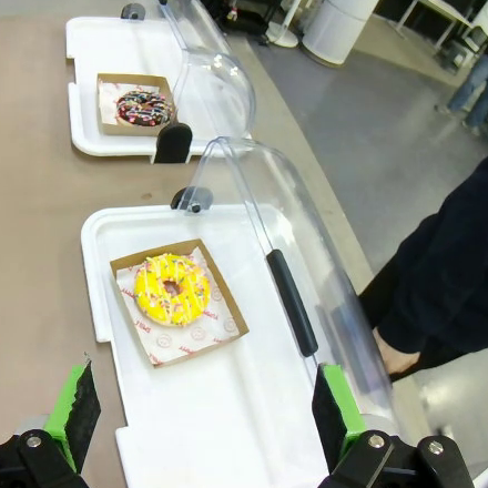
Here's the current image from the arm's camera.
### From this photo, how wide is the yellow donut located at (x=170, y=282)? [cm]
Approximately 9.2 centimeters

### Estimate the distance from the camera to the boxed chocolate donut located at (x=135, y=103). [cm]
Approximately 62.7 centimeters

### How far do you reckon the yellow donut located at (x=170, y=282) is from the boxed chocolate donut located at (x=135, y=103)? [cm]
Approximately 32.7 centimeters

